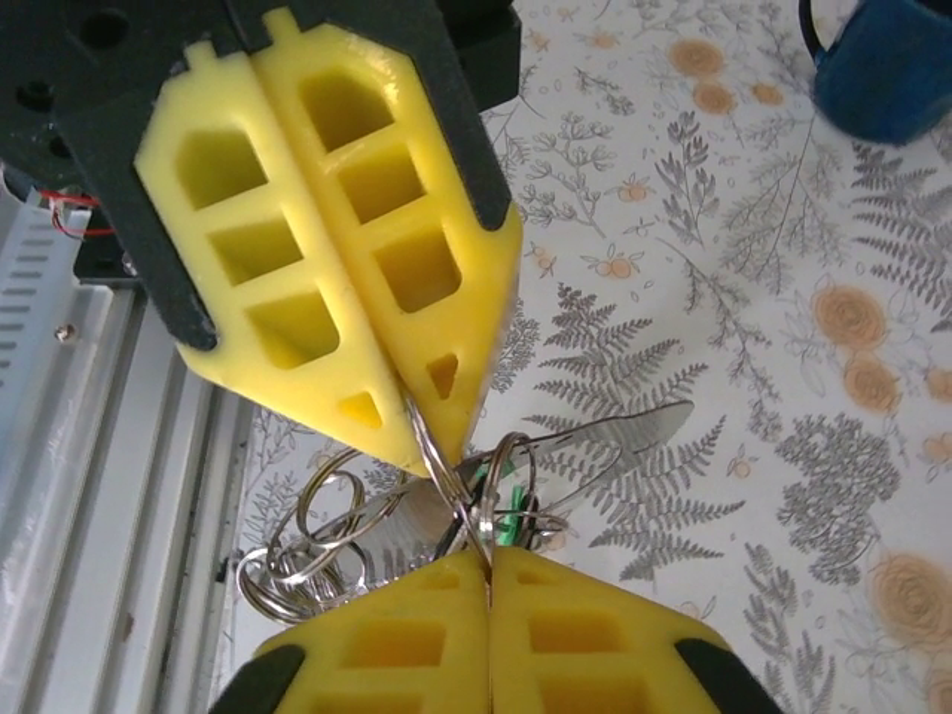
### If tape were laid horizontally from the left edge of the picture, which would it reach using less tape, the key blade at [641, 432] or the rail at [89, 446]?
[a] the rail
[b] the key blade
[a]

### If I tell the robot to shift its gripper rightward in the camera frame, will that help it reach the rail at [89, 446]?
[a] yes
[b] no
[b]

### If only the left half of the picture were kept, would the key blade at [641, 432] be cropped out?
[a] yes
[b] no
[a]

